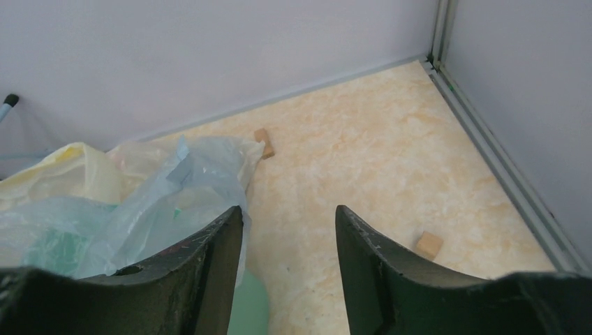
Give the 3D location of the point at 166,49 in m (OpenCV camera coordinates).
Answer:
(-0.269, -0.248, 0.620)

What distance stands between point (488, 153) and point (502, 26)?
211 millimetres

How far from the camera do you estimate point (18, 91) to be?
0.640 m

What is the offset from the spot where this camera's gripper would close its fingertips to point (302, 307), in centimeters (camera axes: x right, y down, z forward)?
(1.4, 19.5, 32.1)

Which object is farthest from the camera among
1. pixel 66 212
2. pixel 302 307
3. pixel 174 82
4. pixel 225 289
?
pixel 174 82

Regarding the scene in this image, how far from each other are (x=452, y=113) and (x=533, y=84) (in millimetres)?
149

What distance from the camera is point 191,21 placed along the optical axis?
1.910ft

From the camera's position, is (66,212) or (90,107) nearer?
(66,212)

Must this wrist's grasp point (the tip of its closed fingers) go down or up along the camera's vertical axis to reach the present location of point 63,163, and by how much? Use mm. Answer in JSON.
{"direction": "up", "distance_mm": 30}

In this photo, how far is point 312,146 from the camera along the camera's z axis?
635mm

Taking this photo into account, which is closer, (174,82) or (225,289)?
(225,289)

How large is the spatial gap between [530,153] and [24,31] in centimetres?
92.5

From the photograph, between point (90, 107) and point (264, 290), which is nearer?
point (264, 290)

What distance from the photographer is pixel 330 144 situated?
62.7 centimetres

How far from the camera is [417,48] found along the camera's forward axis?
716 millimetres

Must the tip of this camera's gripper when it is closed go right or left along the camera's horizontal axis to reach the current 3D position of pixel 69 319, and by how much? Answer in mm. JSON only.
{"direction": "left", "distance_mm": 25}

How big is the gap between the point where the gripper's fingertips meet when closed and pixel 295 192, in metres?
0.435

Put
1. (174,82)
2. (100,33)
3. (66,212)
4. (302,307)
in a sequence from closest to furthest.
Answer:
(66,212)
(302,307)
(100,33)
(174,82)

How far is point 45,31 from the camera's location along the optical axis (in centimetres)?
55.3

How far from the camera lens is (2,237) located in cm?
29.1

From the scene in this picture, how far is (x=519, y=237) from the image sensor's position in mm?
451

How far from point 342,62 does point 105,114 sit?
0.585 meters

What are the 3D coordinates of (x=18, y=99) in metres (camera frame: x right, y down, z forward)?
(-0.610, -0.154, 0.655)

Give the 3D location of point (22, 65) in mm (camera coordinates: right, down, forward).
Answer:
(-548, -209, 598)

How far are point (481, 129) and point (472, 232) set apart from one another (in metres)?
0.223

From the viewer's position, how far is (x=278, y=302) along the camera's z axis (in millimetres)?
482

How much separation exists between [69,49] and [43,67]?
0.250ft
